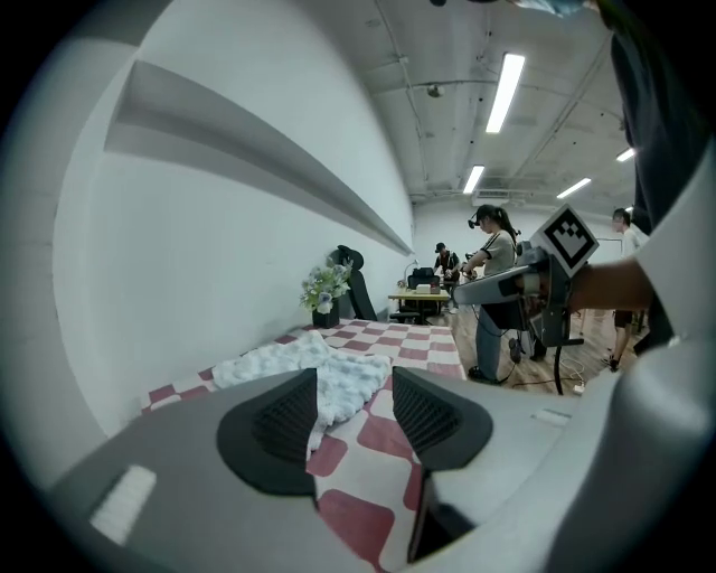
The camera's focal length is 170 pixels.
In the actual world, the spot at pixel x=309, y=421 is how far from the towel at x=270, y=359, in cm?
They're about 35.9 cm apart.
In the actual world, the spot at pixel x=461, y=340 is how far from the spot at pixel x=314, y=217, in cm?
They're about 224.5 cm apart.
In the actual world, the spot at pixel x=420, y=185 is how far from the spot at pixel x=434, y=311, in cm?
They're about 326.6 cm apart.
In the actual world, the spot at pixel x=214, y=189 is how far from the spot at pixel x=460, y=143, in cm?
They're about 363.5 cm apart.
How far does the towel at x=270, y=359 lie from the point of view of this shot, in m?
Its depth is about 0.385 m.
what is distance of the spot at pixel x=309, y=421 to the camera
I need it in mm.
It's 95 mm away.
